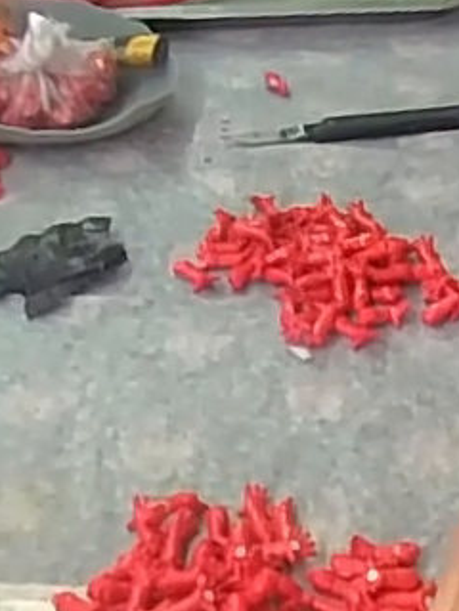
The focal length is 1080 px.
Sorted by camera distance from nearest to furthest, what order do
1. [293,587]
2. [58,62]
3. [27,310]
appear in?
[293,587]
[27,310]
[58,62]

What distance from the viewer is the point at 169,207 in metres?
0.511

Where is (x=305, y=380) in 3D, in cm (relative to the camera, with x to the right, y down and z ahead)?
(2.9, 2.9, 42.5)

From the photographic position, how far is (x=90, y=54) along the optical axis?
21.69 inches

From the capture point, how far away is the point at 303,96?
0.573 meters

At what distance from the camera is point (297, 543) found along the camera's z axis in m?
0.362

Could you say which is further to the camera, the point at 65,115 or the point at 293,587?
the point at 65,115

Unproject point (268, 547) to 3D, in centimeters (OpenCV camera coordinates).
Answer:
(1.3, 7.7, 36.4)

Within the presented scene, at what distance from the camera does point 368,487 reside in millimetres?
387

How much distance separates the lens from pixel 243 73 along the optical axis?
0.593 m

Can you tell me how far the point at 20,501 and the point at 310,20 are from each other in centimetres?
34.5

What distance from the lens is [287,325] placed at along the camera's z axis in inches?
17.36

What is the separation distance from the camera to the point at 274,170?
0.524 m

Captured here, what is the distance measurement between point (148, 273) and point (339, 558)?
0.166m

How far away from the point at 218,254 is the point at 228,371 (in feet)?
0.212

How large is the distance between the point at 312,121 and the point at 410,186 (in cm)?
6.9

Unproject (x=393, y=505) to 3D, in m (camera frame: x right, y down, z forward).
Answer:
(0.057, 0.068, 0.381)

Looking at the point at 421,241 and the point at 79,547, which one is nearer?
the point at 79,547

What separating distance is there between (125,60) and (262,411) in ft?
0.771

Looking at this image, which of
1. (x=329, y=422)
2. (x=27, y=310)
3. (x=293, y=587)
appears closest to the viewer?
(x=293, y=587)

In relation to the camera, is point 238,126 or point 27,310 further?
point 238,126

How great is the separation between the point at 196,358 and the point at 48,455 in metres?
0.068

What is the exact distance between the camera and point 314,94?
1.880ft
